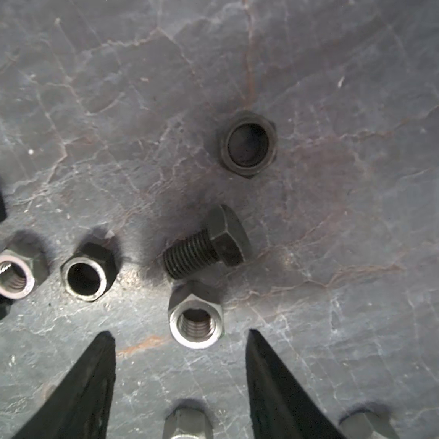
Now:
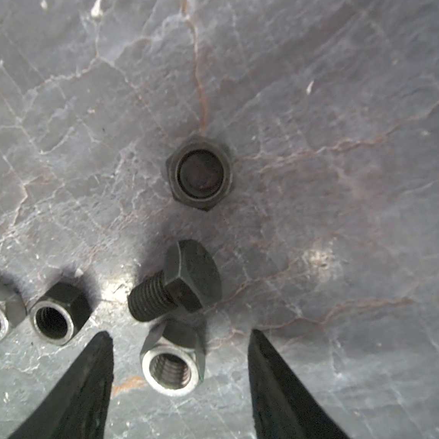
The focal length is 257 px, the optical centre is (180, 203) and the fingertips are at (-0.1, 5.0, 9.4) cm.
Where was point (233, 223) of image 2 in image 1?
[262, 194]
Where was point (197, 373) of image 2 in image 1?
[220, 326]
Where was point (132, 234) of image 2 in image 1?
[169, 199]
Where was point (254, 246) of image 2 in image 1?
[278, 216]
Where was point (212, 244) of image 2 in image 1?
[242, 212]
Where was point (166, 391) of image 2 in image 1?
[189, 343]
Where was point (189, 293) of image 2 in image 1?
[233, 248]
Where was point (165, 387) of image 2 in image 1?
[188, 340]
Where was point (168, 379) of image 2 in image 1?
[190, 333]
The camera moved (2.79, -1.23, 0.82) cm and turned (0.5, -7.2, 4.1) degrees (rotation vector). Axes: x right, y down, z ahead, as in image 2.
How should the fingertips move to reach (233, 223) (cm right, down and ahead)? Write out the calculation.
Same point in image 1: (262, 194)
Lens distortion: small
Corrected for the turn = (262, 194) rotated by (-0.5, 7.2, -4.1) degrees = (298, 189)
Parallax in x = 298 - 233 = 65 px
Pixels from centre = 298 - 180 = 118 px
Depth = (focal length * move right - pixels from centre * move ahead) / parallax = (257 * 2.79 - 118 * 0.82) / 65 = (717.03 - 96.76) / 65 = 620.27 / 65 = 9.5 cm
Right of the camera = (x - centre x) * depth / focal length = (233 - 180) * 9.5 / 257 = 2.0 cm
Down from the camera = (y - centre y) * depth / focal length = (223 - 203) * 9.5 / 257 = 0.7 cm
From the fingertips = (right, down, depth) - fingertips = (2.0, 0.7, 9.5) - (-0.1, 5.0, 9.4) = (2.1, -4.3, 0.1) cm
Between the fingers? no
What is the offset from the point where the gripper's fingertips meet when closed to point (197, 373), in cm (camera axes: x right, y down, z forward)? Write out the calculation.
Same point in image 1: (220, 326)
Lens distortion: small
Corrected for the turn = (220, 326) rotated by (-0.5, 7.2, -4.1) degrees = (263, 328)
Parallax in x = 263 - 197 = 66 px
Pixels from centre = 263 - 180 = 83 px
Depth = (focal length * move right - pixels from centre * move ahead) / parallax = (257 * 2.79 - 83 * 0.82) / 66 = (717.03 - 68.06) / 66 = 648.97 / 66 = 9.8 cm
Right of the camera ≈ 0.7 cm
Down from the camera ≈ 6.1 cm
From the fingertips = (right, down, depth) - fingertips = (0.7, 6.1, 9.8) - (-0.1, 5.0, 9.4) = (0.8, 1.1, 0.4) cm
Between the fingers? maybe
